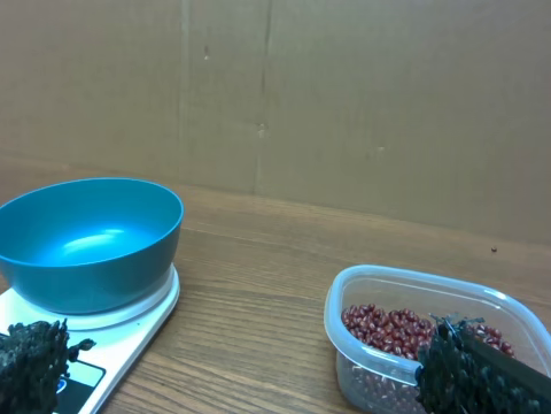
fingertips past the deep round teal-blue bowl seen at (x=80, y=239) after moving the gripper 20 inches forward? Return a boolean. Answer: True
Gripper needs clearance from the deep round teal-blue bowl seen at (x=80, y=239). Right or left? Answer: Right
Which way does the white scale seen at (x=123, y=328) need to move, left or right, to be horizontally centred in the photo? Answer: Right
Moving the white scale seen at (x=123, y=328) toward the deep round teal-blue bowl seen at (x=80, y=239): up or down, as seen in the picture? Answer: Up
